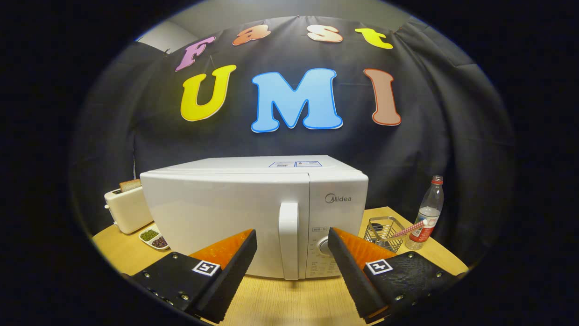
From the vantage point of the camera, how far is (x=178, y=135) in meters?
0.58

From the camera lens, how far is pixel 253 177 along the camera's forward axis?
0.16 metres

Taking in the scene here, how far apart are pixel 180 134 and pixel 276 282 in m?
0.75

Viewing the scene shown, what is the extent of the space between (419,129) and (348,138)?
330mm

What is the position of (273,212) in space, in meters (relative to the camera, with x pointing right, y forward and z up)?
(-0.017, 0.159, -0.061)

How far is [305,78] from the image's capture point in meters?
0.52

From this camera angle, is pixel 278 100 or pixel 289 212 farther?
pixel 278 100

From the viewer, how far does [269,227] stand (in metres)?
0.16

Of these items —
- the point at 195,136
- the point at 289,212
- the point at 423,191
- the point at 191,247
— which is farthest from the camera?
the point at 195,136

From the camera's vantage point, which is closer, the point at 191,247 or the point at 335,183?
the point at 335,183

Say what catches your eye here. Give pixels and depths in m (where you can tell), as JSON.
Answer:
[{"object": "vertical door handle", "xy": [289, 239], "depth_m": 0.146}, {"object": "wooden worktop", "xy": [280, 305]}, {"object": "wire basket", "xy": [383, 231]}, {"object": "clear plastic bottle", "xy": [427, 213]}, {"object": "round dial", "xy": [323, 246], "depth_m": 0.158}, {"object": "small two-part dish", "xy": [153, 237]}]

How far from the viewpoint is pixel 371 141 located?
502 mm

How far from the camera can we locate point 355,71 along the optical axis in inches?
19.00

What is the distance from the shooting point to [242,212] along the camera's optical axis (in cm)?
16.2

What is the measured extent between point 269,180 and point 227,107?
0.56 m

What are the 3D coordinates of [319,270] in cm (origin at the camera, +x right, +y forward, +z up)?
(4.5, 17.7, -18.9)

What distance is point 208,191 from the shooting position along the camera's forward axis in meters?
0.16

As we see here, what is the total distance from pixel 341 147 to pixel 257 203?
0.45 m
